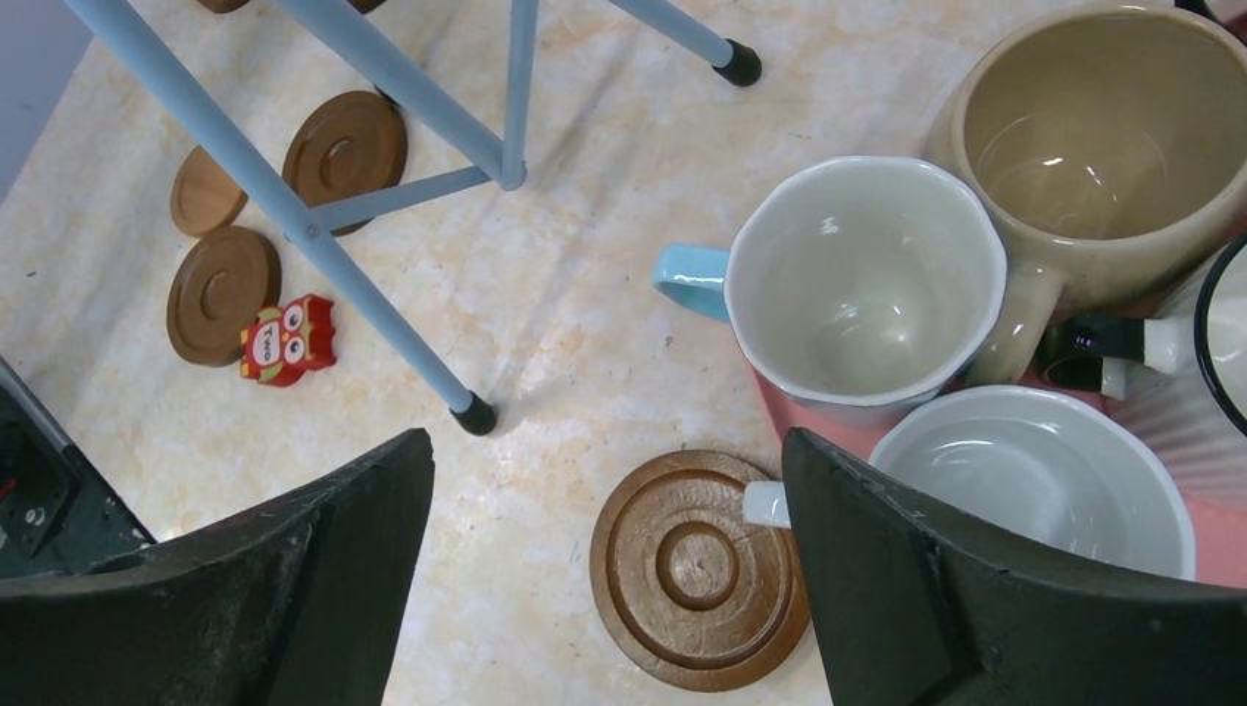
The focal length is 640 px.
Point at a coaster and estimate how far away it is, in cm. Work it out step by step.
Location: (227, 283)
Edges: (181, 355), (260, 236)
Size in the image = sqrt((260 - 181)^2 + (355 - 236)^2) = 143 px
True size ≈ 10.9 cm
Distance = focal length * true size / size in the image = 640 * 10.9 / 143 = 48.8 cm
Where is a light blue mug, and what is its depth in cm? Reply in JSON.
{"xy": [855, 286], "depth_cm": 28.7}
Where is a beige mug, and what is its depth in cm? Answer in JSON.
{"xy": [1088, 131], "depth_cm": 25.5}
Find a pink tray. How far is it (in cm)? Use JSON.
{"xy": [1218, 522], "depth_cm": 23.8}
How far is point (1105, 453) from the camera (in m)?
0.197
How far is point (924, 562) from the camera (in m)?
0.082
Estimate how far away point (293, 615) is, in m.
0.084
